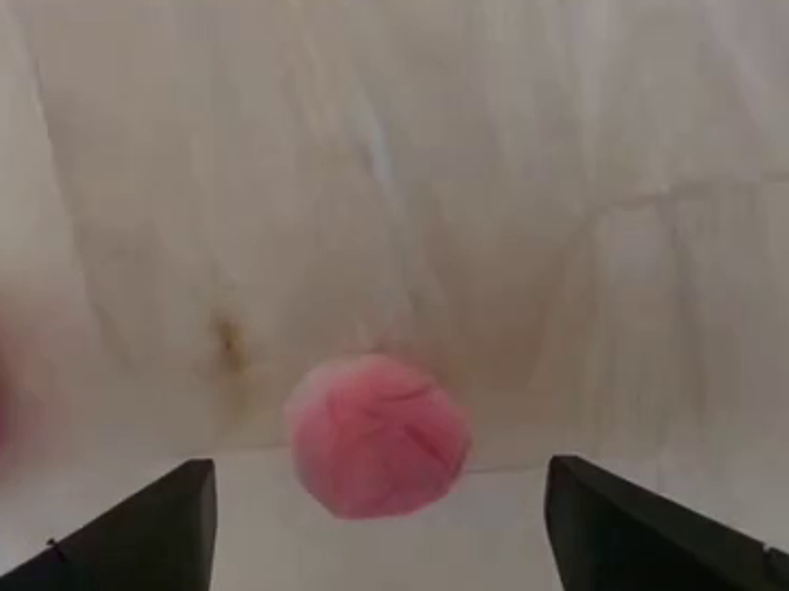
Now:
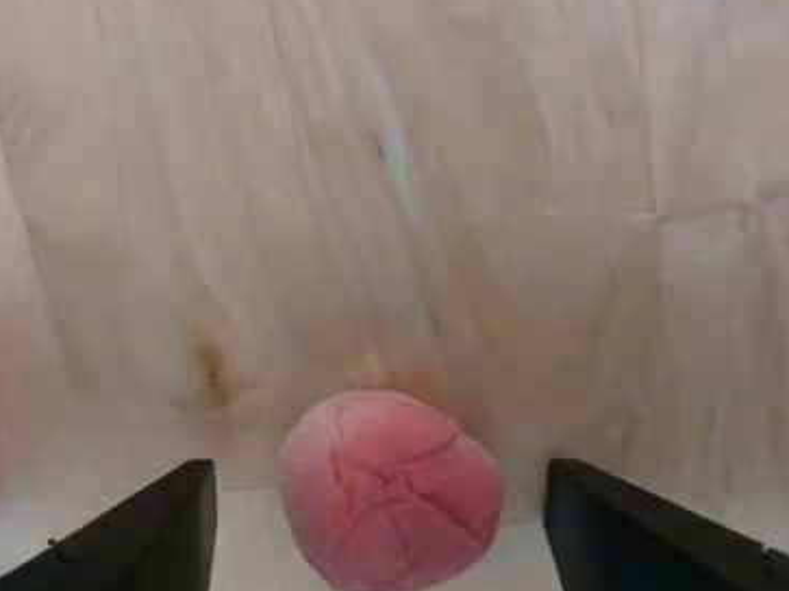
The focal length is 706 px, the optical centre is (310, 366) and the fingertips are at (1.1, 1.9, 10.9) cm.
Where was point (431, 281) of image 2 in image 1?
[410, 266]
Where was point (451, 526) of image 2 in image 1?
[427, 459]
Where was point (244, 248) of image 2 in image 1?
[257, 241]
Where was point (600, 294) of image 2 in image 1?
[547, 274]
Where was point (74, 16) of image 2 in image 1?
[120, 53]
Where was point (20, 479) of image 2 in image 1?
[63, 439]
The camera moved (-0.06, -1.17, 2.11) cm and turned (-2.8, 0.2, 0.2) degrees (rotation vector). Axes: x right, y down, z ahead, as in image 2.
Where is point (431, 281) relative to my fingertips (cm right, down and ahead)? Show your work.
Same point in image 1: (410, 266)
Lens distortion: small
Corrected for the turn = (410, 266) rotated by (2.8, -0.2, -0.2) degrees = (408, 230)
Parallax in y = 230 - 281 = -51 px
Pixels from centre = 230 - 366 = -136 px
Depth = (focal length * move down - pixels from centre * move ahead) / parallax = (706 * (-1.17) - (-136) * 2.11) / (-51) = (-826.02 - (-286.96)) / (-51) = -539.06 / (-51) = 10.6 cm
Right of the camera = (x - centre x) * depth / focal length = (431 - 310) * 10.6 / 706 = 1.8 cm
Down from the camera = (y - centre y) * depth / focal length = (281 - 366) * 10.6 / 706 = -1.3 cm
From the fingertips = (right, down, depth) - fingertips = (1.8, -1.3, 10.6) - (1.1, 1.9, 10.9) = (0.7, -3.2, -0.3) cm
Between the fingers? no
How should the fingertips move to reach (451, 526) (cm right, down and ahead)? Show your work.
Same point in image 1: (427, 459)
Lens distortion: small
Corrected for the turn = (427, 459) rotated by (2.8, -0.2, -0.2) degrees = (424, 424)
Parallax in y = 424 - 526 = -102 px
Pixels from centre = 424 - 366 = 58 px
Depth = (focal length * move down - pixels from centre * move ahead) / parallax = (706 * (-1.17) - 58 * 2.11) / (-102) = (-826.02 - 122.38) / (-102) = -948.4 / (-102) = 9.3 cm
Right of the camera = (x - centre x) * depth / focal length = (451 - 310) * 9.3 / 706 = 1.9 cm
Down from the camera = (y - centre y) * depth / focal length = (526 - 366) * 9.3 / 706 = 2.1 cm
From the fingertips = (right, down, depth) - fingertips = (1.9, 2.1, 9.3) - (1.1, 1.9, 10.9) = (0.8, 0.2, -1.6) cm
Between the fingers? yes
